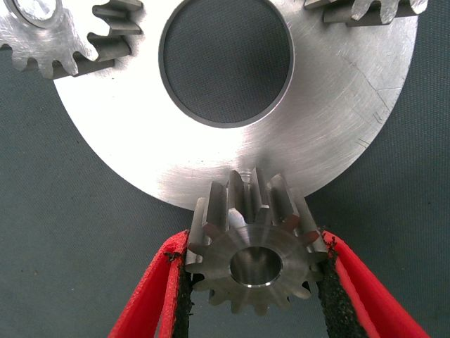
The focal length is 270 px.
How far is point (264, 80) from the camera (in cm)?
10.7
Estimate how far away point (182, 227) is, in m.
0.141
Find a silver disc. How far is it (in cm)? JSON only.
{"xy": [336, 100], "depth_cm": 10.4}
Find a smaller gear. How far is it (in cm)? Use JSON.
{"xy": [256, 246], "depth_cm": 7.6}
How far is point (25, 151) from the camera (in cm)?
12.6
